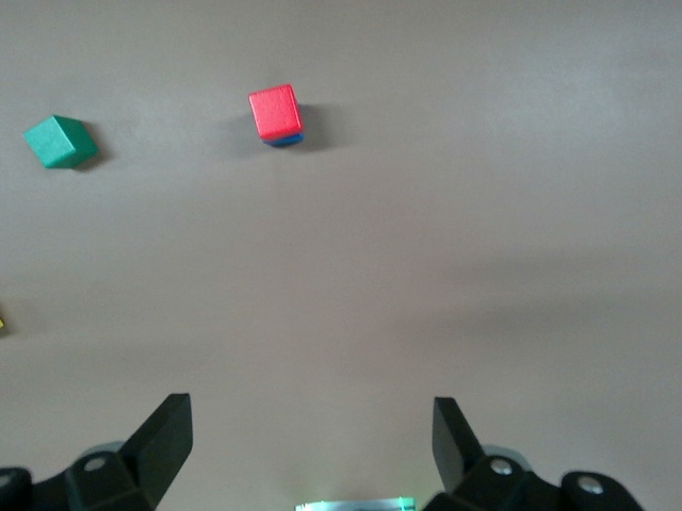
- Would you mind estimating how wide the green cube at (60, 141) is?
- About 6.8 centimeters across.
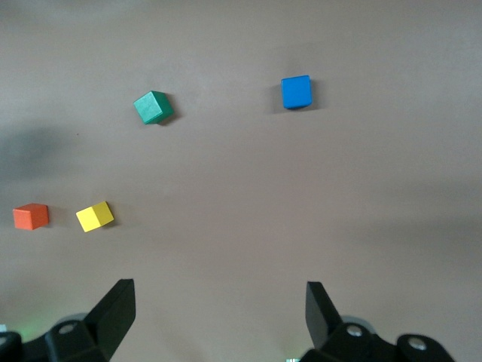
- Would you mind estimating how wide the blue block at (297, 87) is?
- About 4.7 centimeters across.
